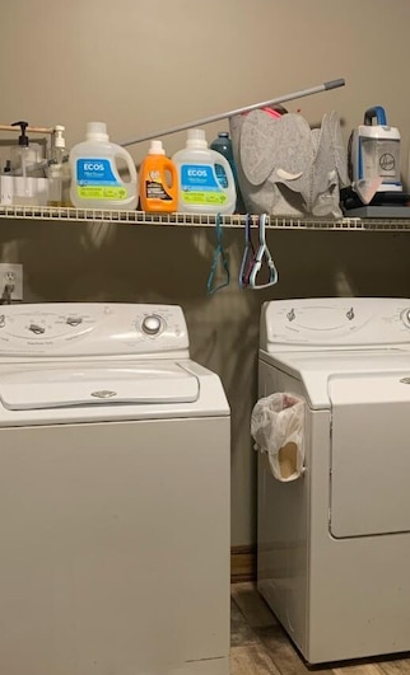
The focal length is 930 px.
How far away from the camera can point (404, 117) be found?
3.40m

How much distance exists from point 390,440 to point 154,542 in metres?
0.73

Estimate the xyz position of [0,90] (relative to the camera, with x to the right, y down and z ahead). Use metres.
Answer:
(-0.65, -0.78, 3.04)

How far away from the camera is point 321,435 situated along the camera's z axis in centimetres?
260

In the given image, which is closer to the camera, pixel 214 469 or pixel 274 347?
pixel 214 469

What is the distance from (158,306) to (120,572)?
0.90 m

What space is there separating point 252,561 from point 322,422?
0.99m

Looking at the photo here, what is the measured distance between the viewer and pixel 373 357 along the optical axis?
2970mm

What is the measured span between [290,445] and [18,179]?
1.13 meters

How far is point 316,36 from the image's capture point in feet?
10.7

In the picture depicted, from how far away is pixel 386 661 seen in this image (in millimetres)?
2738

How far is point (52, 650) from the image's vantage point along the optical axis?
247 cm

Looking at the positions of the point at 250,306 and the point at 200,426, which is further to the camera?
the point at 250,306

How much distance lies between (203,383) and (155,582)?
1.84ft

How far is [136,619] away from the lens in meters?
2.52

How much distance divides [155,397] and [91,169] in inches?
30.7

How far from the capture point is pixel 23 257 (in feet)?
10.2

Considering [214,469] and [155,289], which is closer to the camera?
[214,469]

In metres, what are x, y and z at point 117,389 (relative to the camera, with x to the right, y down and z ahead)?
(-0.23, 0.14, 2.51)

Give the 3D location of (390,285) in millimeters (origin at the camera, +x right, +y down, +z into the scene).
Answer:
(697, -196, 3458)

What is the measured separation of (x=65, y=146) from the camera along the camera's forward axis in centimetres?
309
